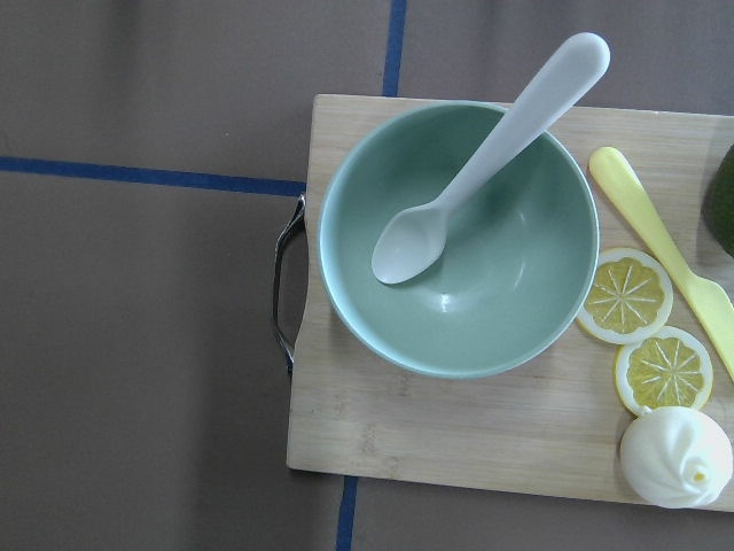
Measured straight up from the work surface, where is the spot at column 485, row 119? approximately 7.4 cm
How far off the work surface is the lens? approximately 34.7 cm
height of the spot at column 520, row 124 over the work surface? approximately 9.3 cm
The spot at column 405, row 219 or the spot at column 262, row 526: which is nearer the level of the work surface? the spot at column 262, row 526
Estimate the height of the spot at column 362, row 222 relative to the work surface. approximately 5.2 cm
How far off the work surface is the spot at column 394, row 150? approximately 6.5 cm
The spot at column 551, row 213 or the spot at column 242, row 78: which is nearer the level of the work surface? the spot at column 242, row 78
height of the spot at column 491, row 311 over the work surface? approximately 4.6 cm
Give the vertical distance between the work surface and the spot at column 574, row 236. approximately 7.2 cm
